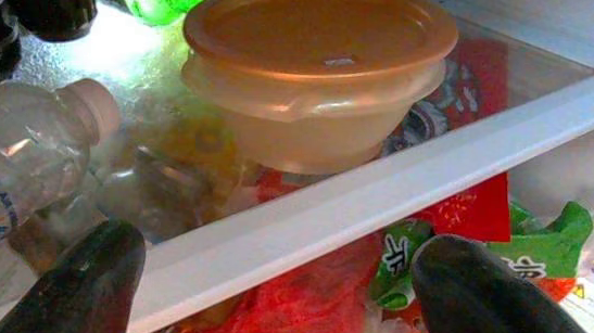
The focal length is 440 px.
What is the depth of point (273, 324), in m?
0.319
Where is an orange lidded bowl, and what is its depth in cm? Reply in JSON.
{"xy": [318, 63], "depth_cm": 18.0}
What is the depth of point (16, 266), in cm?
22.7
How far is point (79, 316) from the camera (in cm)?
6.7
